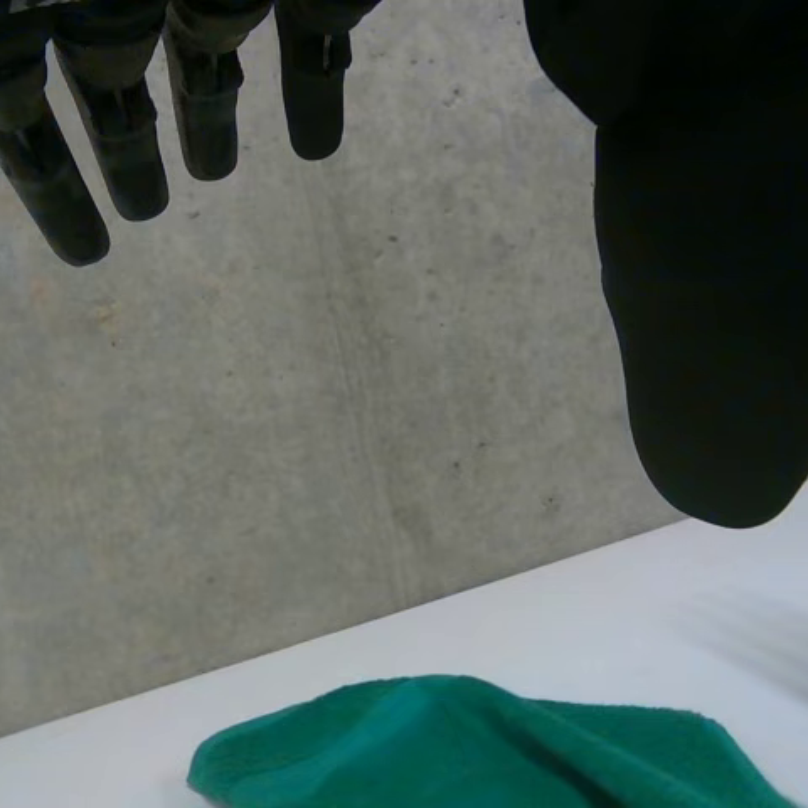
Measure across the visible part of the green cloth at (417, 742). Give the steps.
True size ≈ 39.3 cm
Endpoints: (206, 742), (733, 742)
Size in pixels = 733 - 206 = 527 px
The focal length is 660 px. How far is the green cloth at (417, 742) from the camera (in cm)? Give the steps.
Depth = focal length * true size / size in pixels = 660 * 39.3 / 527 = 49.2 cm
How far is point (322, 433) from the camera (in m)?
0.742
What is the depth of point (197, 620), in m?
0.726
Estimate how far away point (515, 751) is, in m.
0.466
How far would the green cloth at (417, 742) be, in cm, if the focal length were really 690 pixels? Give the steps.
Depth = focal length * true size / size in pixels = 690 * 39.3 / 527 = 51.5 cm
